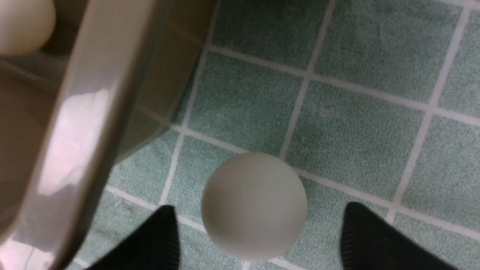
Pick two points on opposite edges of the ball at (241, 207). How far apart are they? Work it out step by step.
True span ≈ 3.9 cm
Edge pixels: (201, 207), (306, 207)
Span in pixels = 306 - 201 = 105 px
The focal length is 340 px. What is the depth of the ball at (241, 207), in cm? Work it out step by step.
Distance from the camera = focal length × true span / span in pixels = 340 × 3.9 / 105 = 12.6 cm
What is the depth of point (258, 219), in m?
0.118
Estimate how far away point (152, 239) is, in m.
0.092
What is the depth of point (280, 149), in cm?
14.8
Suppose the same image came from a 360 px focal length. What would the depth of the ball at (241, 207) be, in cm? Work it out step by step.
Distance from the camera = focal length × true span / span in pixels = 360 × 3.9 / 105 = 13.4 cm
